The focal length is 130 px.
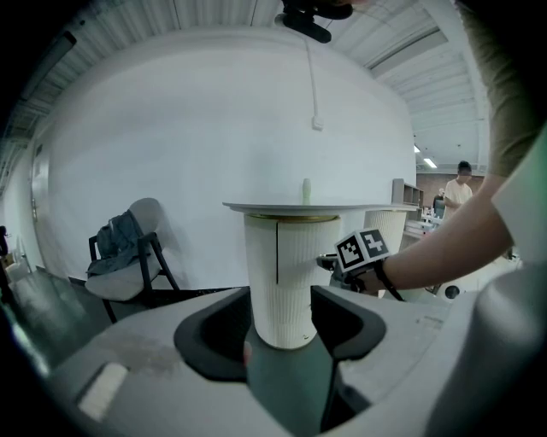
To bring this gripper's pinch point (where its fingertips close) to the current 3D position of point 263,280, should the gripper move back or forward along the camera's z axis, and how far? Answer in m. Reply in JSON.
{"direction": "forward", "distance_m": 0.304}

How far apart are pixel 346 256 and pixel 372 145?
1422mm

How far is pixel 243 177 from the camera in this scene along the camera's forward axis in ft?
2.538

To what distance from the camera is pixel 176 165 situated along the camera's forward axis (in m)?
0.640

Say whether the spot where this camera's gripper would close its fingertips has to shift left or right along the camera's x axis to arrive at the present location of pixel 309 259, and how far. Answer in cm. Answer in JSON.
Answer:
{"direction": "right", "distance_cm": 8.9}

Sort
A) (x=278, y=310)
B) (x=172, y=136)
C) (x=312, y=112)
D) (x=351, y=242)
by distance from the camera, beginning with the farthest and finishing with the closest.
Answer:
(x=312, y=112) → (x=172, y=136) → (x=278, y=310) → (x=351, y=242)

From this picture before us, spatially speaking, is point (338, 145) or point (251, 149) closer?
point (251, 149)

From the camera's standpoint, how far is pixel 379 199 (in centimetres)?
116.5

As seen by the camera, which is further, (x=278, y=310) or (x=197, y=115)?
(x=197, y=115)

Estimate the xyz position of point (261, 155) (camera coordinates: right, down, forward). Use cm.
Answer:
(-10.1, -42.8, 77.4)

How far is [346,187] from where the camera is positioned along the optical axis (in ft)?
3.299

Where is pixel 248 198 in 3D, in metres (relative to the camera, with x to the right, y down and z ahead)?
(-0.183, -0.150, 0.810)

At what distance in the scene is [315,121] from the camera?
2.621 ft

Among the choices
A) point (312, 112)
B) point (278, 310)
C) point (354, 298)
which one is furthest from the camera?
point (312, 112)

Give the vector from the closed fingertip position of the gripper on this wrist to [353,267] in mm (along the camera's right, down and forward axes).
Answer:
(129, 29, 93)

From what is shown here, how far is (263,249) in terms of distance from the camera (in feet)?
1.258

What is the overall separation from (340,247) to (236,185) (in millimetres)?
716

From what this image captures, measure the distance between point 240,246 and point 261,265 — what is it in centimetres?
51.3

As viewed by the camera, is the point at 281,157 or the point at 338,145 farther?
the point at 338,145

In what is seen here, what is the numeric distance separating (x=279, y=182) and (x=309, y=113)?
60.4 cm

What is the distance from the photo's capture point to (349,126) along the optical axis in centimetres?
90.0

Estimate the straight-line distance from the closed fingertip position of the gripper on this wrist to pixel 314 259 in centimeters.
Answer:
28.2

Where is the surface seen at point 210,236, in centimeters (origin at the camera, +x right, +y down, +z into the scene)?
(-44.1, 10.2, 79.9)

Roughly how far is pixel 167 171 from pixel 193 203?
10.72 inches

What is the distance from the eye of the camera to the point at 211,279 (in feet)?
2.819

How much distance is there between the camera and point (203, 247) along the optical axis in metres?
0.800

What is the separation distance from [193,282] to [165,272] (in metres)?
0.356
